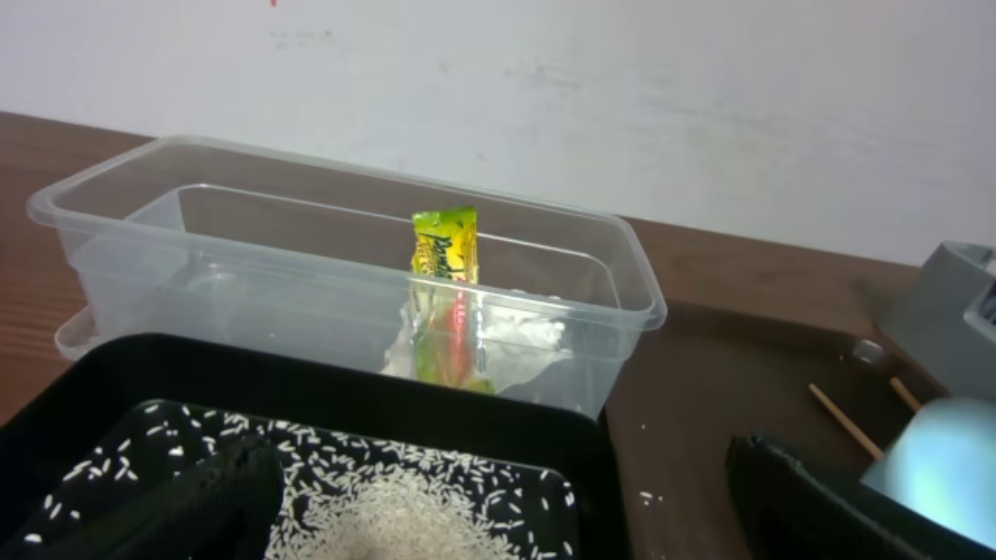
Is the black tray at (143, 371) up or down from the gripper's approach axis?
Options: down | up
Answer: down
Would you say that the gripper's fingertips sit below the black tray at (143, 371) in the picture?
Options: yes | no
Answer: yes
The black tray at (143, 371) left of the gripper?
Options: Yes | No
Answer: Yes
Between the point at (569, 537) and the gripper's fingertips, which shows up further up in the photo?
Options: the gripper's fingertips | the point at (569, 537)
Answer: the gripper's fingertips
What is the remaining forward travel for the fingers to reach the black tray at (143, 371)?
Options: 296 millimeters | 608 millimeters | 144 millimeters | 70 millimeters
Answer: 144 millimeters
